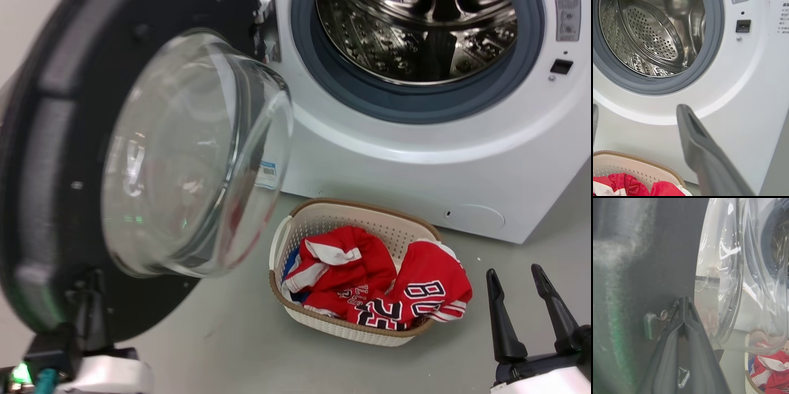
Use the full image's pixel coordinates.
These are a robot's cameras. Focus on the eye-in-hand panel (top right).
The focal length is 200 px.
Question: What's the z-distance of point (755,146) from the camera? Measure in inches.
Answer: 19.7 inches.

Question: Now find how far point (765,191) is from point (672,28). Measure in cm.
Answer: 63.3 centimetres.

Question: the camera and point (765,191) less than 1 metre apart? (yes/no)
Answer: Yes.

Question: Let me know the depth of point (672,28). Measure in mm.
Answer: 793 millimetres.

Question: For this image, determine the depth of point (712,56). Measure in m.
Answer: 0.428 metres.

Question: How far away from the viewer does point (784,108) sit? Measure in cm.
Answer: 43.7 centimetres.

